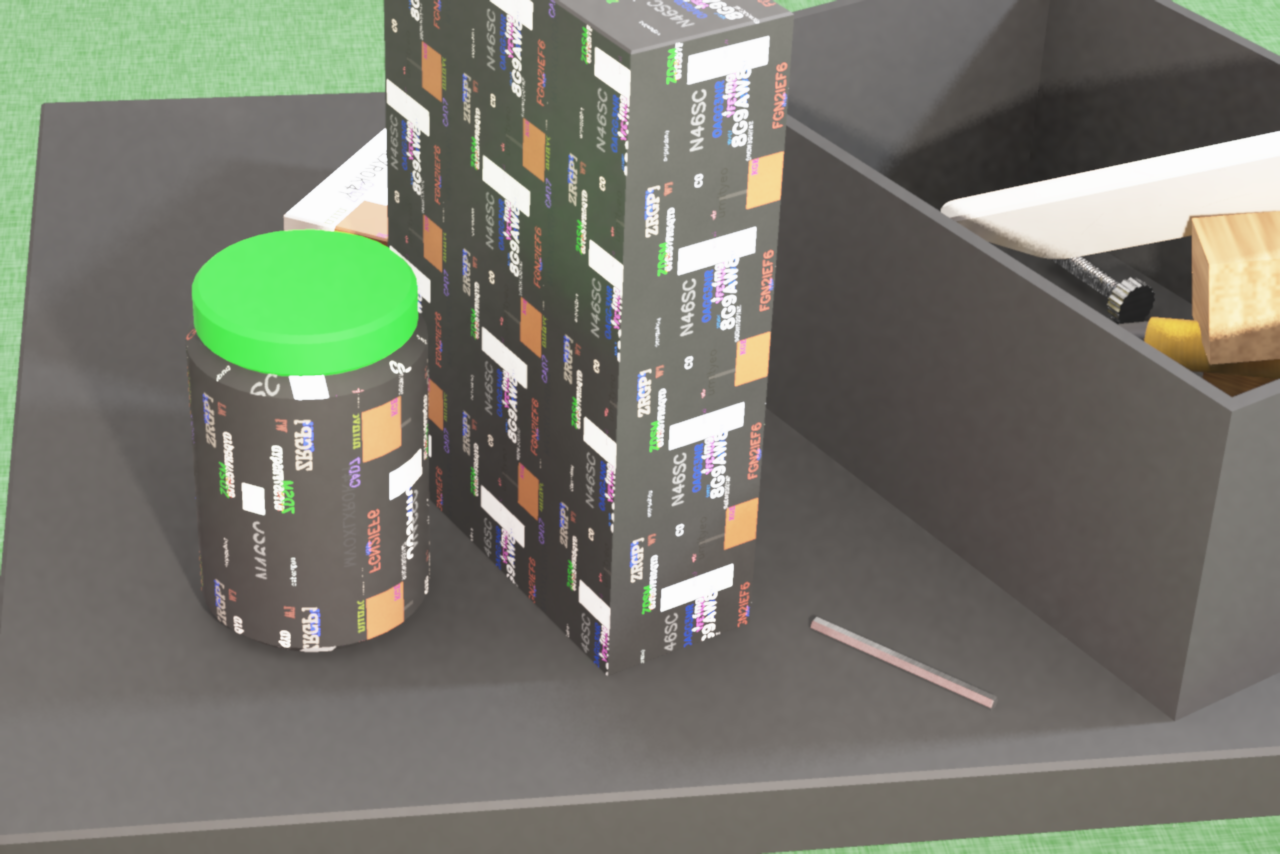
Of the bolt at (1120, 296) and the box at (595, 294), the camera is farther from the bolt.
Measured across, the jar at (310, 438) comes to 0.08 metres.
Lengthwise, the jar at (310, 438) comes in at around 0.14 metres.
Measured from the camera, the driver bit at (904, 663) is 0.89 metres away.
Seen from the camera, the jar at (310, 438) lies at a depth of 0.84 metres.
